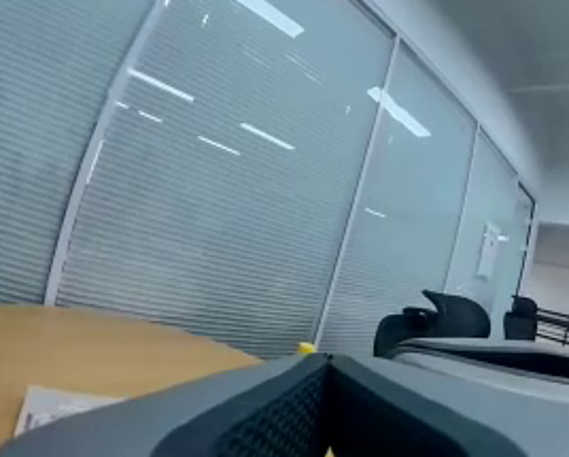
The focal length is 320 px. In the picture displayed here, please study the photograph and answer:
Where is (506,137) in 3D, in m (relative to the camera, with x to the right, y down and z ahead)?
(2.036, -0.826, 2.460)

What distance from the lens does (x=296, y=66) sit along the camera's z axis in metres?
1.251

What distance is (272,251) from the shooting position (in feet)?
4.314

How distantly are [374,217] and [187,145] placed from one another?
98.6 centimetres

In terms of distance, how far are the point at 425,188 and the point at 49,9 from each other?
1.980 meters

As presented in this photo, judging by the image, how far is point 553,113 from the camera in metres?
2.752

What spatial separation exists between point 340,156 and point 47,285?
1242 mm

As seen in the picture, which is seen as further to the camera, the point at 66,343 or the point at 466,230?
the point at 466,230

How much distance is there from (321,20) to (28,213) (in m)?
1.373

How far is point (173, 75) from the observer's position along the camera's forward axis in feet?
3.325

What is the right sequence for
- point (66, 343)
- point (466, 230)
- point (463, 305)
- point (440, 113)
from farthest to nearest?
point (466, 230) > point (440, 113) > point (463, 305) > point (66, 343)

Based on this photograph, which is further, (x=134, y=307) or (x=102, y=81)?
(x=134, y=307)

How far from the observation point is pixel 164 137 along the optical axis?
3.403ft

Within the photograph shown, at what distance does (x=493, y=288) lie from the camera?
2.678m

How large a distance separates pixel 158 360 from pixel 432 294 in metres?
0.740

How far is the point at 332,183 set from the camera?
143.5cm

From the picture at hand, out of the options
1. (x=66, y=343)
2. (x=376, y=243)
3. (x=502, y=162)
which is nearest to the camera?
(x=66, y=343)

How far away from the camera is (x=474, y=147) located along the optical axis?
2156 millimetres

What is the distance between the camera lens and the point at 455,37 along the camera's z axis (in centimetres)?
187.2

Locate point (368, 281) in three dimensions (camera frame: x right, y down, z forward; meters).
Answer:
(0.435, 0.285, 1.641)

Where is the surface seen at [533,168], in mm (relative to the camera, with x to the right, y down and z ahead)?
(2878, -654, 3018)

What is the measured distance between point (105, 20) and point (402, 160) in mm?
1521

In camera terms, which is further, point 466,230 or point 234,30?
point 466,230
